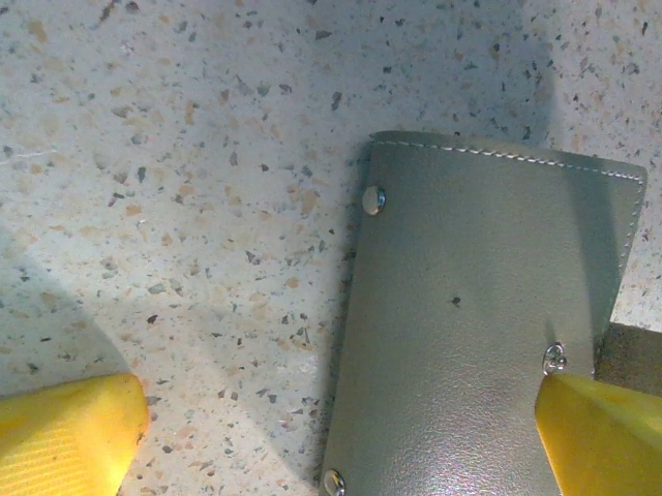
Give the sideways, vertical and forward/back distances from the fingertips to the grey card holder at column 492, row 250. Give it in cm. Roughly is fine. Positive means right and down and forward.
=> [+4, -3, +1]
